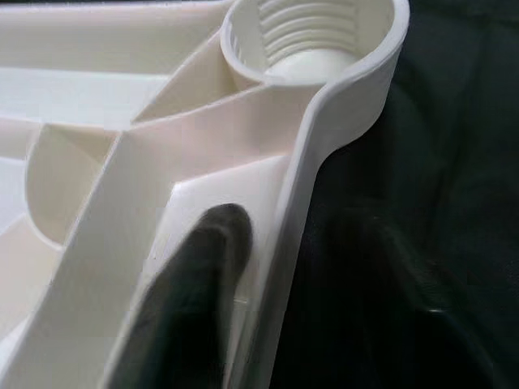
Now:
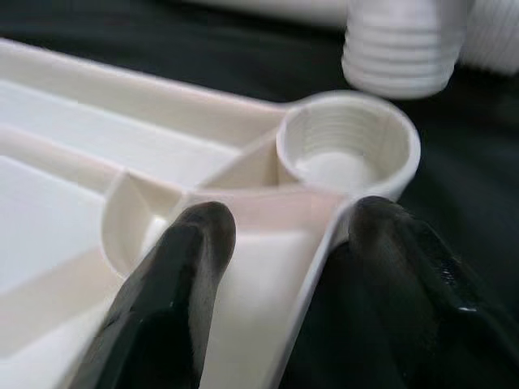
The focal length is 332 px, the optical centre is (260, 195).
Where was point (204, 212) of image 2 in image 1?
on the gripper
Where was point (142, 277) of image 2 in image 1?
on the gripper
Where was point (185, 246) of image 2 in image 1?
on the gripper
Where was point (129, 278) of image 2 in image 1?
on the gripper
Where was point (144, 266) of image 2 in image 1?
on the gripper
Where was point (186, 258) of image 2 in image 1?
on the gripper
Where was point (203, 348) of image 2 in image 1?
on the gripper
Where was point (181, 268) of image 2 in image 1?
on the gripper
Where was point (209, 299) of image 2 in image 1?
on the gripper
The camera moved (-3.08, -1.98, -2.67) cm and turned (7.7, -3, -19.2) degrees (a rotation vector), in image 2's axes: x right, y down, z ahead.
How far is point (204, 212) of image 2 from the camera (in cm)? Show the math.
Same point in image 1: it moves with the camera, so can't triangulate
Depth: about 9.1 cm
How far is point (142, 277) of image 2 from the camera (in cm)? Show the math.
Same point in image 1: it moves with the camera, so can't triangulate
Depth: about 6.4 cm
